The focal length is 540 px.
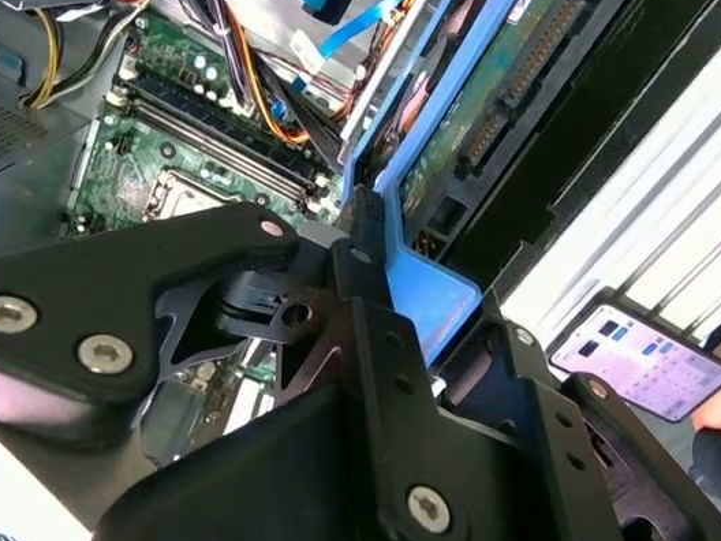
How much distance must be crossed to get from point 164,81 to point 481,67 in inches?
11.37

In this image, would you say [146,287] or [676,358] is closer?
[146,287]

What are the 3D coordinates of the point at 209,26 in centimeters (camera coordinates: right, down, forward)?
(-8.3, -13.4, 30.1)

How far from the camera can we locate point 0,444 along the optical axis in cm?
6.4

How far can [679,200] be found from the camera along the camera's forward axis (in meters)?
0.41

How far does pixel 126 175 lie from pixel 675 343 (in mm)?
468

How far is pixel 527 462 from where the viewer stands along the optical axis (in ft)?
0.29

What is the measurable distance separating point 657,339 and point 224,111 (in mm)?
395

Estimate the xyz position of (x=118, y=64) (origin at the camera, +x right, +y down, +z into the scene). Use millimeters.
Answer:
(-161, -136, 363)

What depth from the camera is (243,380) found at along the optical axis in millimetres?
492

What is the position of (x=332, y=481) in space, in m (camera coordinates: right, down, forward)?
(-0.004, 0.028, 0.070)

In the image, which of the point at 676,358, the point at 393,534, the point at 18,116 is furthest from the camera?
the point at 676,358

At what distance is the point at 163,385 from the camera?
44.0 centimetres

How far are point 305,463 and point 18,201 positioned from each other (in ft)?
1.16

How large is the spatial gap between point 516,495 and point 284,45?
1.159 ft

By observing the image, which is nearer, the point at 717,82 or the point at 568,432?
the point at 568,432

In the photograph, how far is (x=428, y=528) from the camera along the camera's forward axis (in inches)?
2.47

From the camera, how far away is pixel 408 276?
0.434ft

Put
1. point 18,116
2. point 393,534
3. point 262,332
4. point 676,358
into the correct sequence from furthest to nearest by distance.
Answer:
1. point 676,358
2. point 18,116
3. point 262,332
4. point 393,534

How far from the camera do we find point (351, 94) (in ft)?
1.04

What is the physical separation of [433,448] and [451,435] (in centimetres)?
1.3

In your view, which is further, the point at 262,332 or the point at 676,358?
the point at 676,358

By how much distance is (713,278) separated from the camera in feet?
1.43
